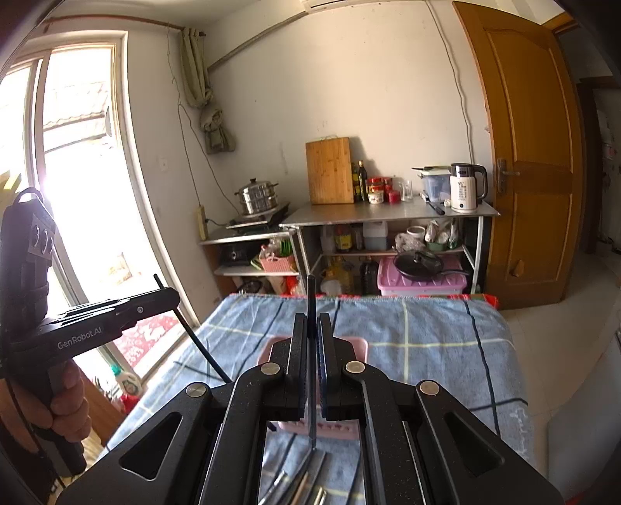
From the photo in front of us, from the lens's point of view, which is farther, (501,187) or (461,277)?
(461,277)

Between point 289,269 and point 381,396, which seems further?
point 289,269

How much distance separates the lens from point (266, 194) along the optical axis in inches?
57.96

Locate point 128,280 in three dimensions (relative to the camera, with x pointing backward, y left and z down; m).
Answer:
(-3.201, 3.062, 0.328)

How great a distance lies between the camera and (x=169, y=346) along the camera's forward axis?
4.596 ft

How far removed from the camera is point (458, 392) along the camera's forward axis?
0.302m

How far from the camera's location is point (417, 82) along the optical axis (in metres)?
1.080

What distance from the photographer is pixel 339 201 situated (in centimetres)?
154.7

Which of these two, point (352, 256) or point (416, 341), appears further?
point (352, 256)

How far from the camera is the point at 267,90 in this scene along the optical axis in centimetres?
139.0

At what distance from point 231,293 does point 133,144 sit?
131.9cm

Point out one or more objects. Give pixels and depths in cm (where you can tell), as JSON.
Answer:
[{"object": "cutting board", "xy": [330, 171], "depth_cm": 149.8}, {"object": "blue-checked desk", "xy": [427, 338], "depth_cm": 43.6}, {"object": "pink utensil holder", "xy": [359, 348]}, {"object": "kettle", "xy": [466, 187], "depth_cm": 92.2}, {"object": "window", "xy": [77, 175]}]

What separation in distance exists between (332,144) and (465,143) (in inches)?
35.48

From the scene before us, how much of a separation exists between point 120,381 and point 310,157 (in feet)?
6.025

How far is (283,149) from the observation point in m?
1.580

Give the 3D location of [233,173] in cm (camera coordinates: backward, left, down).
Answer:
(-176.4, 60.5, -70.4)

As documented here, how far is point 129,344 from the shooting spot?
5.226ft

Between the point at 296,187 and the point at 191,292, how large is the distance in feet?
3.475
